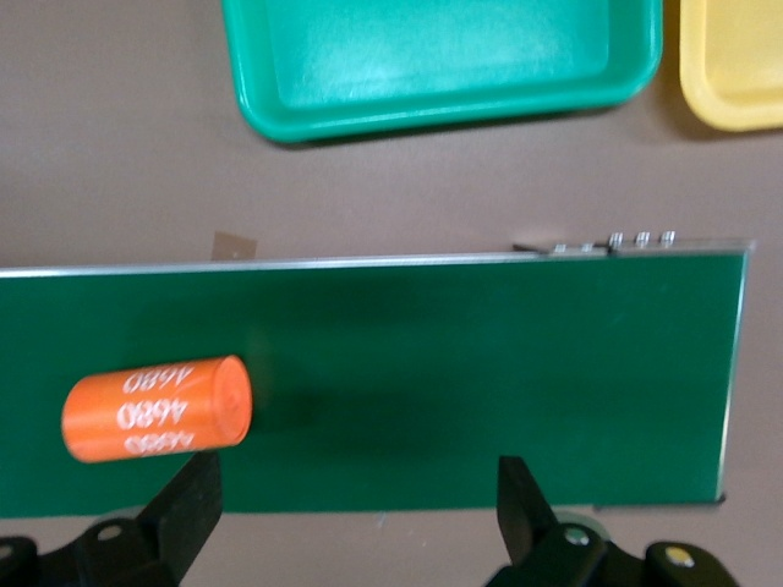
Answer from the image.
[request] Moving the orange cylinder @ (180, 406) toward the green tray @ (333, 67): is that a move to the left or to the right in this view?
[reply] Right.
[request] In the direction the gripper is pointing, would moving 30 mm take the fingertips beyond the orange cylinder @ (180, 406)?
[reply] No.
[request] With respect to the picture, does the orange cylinder @ (180, 406) head down or up to reach the green tray @ (333, 67)?
[reply] Up.
